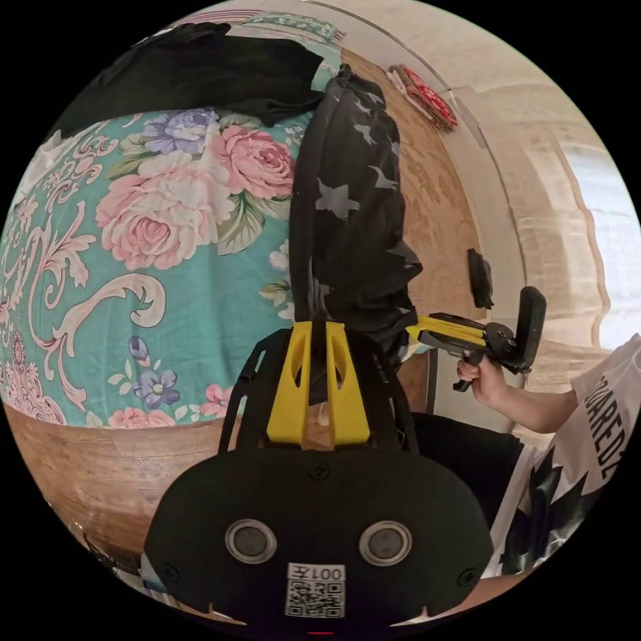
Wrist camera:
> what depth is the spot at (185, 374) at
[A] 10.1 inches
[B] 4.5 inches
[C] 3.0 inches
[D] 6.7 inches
[D] 6.7 inches
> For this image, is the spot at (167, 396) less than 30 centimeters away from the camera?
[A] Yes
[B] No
[A] Yes
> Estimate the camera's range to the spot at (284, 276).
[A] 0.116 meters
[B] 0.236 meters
[B] 0.236 meters
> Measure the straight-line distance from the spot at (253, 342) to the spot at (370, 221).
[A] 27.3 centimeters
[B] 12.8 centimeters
[A] 27.3 centimeters
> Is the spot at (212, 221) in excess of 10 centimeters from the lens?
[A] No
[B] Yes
[B] Yes
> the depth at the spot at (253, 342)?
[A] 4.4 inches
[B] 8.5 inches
[B] 8.5 inches
